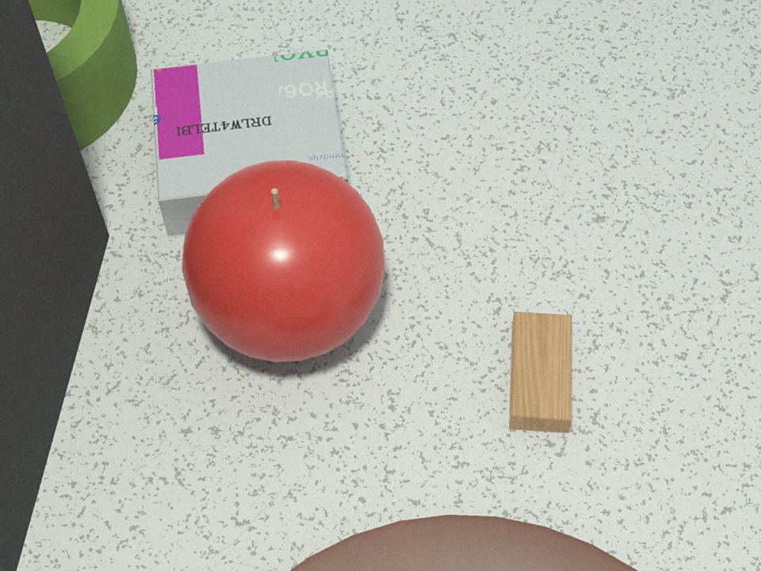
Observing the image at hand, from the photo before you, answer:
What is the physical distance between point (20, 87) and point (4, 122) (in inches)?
0.69

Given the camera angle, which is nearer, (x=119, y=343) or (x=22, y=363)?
(x=22, y=363)

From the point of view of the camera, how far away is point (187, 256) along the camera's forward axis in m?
0.484

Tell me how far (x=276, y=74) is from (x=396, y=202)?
0.079m

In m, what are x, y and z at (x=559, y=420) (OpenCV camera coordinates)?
(0.070, 0.053, 0.493)

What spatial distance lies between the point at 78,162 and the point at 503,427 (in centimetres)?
20.0

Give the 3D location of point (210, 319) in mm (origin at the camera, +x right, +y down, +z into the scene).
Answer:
(-65, 13, 483)

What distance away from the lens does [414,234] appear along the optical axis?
1.815 feet

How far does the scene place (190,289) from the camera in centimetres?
48.6

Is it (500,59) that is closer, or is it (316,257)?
(316,257)

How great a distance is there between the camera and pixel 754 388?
511mm

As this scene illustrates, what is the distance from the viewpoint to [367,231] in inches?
19.03

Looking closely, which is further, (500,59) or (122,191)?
(500,59)

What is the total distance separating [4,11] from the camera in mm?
412

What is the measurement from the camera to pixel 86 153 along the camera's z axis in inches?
22.78

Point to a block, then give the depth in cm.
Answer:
(541, 372), 50.2 cm

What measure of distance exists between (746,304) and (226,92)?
0.244m

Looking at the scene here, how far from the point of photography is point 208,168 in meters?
0.539
